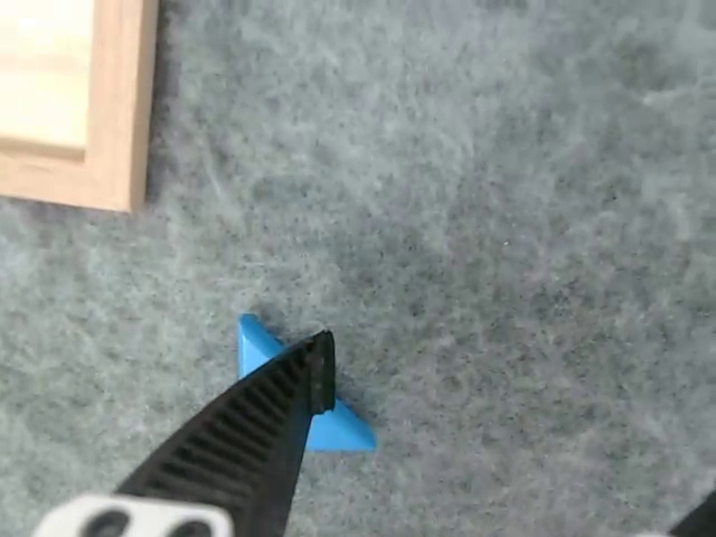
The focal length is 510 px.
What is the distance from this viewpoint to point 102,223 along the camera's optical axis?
0.13 m

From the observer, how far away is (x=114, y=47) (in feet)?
0.37

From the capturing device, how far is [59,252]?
0.13m

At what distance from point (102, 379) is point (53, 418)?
18 millimetres

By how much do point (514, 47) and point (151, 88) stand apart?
0.284 ft

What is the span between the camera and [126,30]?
0.366ft

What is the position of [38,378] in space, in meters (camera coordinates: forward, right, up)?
(0.137, -0.085, -0.031)

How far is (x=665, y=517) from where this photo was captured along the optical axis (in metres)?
0.15

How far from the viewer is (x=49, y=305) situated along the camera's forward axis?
0.438 ft

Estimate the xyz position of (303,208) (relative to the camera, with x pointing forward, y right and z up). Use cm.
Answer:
(12.9, -1.2, 1.4)

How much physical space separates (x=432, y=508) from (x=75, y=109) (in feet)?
0.47

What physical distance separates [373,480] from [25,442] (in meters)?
0.10

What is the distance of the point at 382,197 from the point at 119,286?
0.236 feet

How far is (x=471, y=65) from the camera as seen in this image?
0.12m

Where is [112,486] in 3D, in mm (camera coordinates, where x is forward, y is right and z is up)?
(144, -68, -63)

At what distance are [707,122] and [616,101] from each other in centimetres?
2.4

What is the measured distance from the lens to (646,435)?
0.14 meters

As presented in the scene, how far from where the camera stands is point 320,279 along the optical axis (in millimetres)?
133
